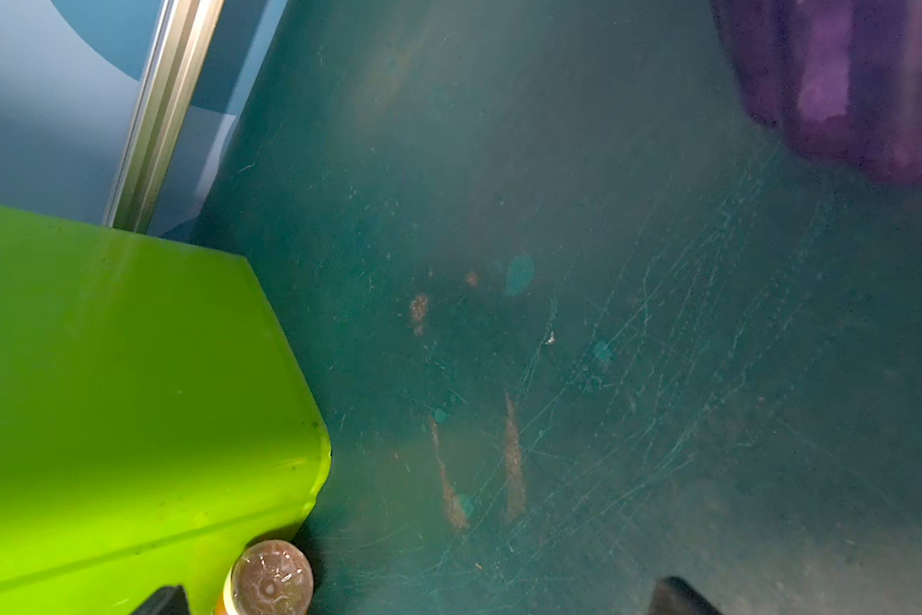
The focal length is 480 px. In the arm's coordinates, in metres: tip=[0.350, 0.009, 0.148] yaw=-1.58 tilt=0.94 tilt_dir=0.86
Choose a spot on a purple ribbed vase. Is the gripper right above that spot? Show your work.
Purple ribbed vase: pixel (904, 49)
Spot straight below the gripper: (652, 490)
Gap right in the image ≈ 0.075 m
Gap up in the image ≈ 0.099 m
Image right, in the arm's axes = (cos(yaw), sin(yaw)) = (cos(-1.58), sin(-1.58)) = (-0.009, -1.000)
Image up, in the arm's axes = (-sin(yaw), cos(yaw)) = (1.000, -0.009)
Move = gap right · image right + gap up · image up = 0.075 · (-0.009, -1.000) + 0.099 · (1.000, -0.009) = (0.098, -0.076) m
Target = tip + move = (0.350, 0.009) + (0.098, -0.076) = (0.448, -0.067) m
Distance to move = √(0.098² + (-0.076)²) = 0.124 m
Lined up (within 0.02 m)? 0.124 ≥ 0.02, so no
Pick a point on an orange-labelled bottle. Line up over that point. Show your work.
Orange-labelled bottle: pixel (263, 608)
Spot straight below the gripper: (652, 490)
Gap right in the image ≈ -0.221 m
Gap up in the image ≈ -0.095 m
Image right, in the arm's axes = (cos(yaw), sin(yaw)) = (cos(-1.58), sin(-1.58)) = (-0.009, -1.000)
Image up, in the arm's axes = (-sin(yaw), cos(yaw)) = (1.000, -0.009)
Move = gap right · image right + gap up · image up = -0.221 · (-0.009, -1.000) + (-0.095) · (1.000, -0.009) = (-0.093, 0.222) m
Target = tip + move = (0.350, 0.009) + (-0.093, 0.222) = (0.257, 0.231) m
Distance to move = √((-0.093)² + 0.222²) = 0.241 m
Already lined up (within 0.02 m)? 0.241 ≥ 0.02, so no
